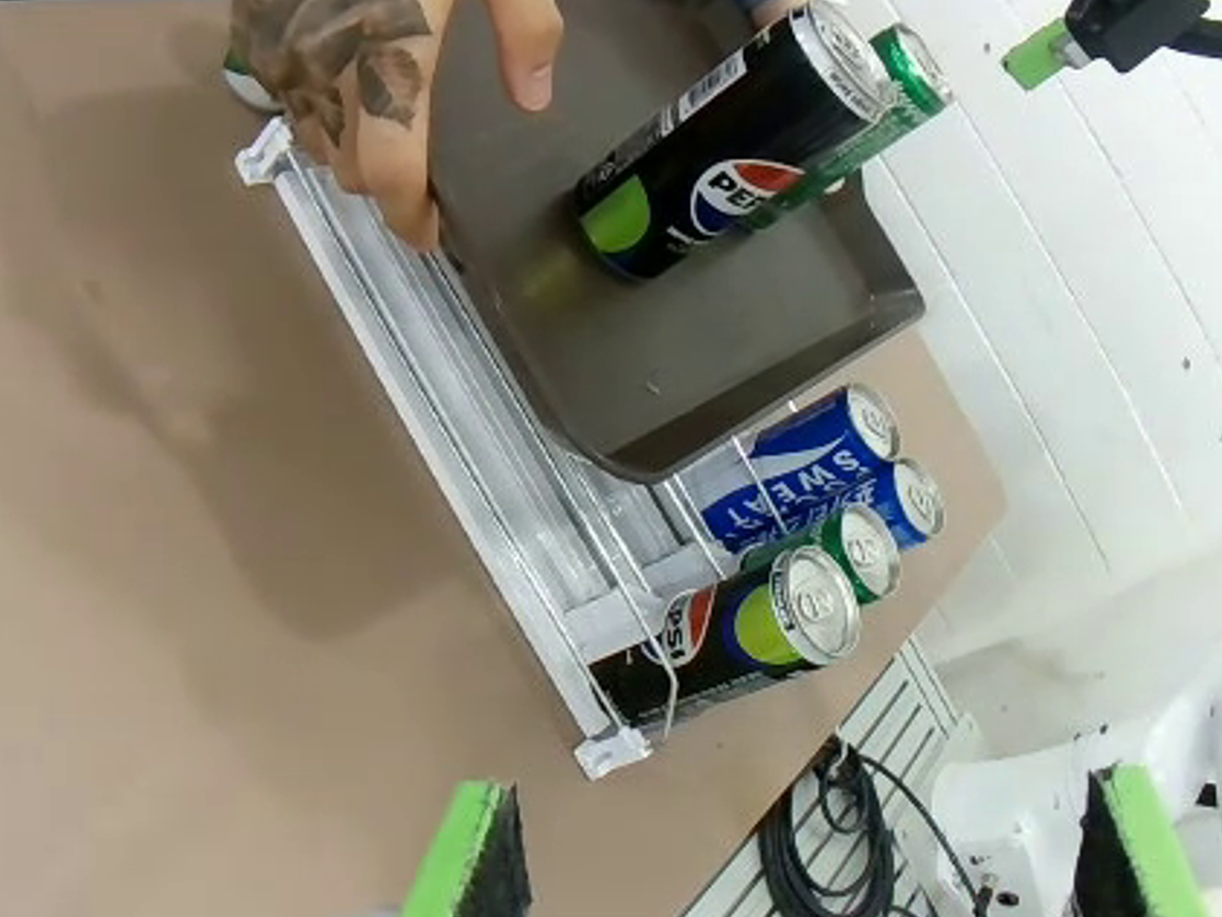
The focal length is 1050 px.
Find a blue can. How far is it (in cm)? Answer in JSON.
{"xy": [837, 445], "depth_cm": 58.0}
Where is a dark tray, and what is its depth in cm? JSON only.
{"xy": [642, 372], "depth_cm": 46.7}
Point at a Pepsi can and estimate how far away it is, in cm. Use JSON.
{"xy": [805, 85], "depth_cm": 40.4}
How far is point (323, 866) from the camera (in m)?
0.399
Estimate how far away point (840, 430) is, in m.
0.578
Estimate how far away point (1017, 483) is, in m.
2.052
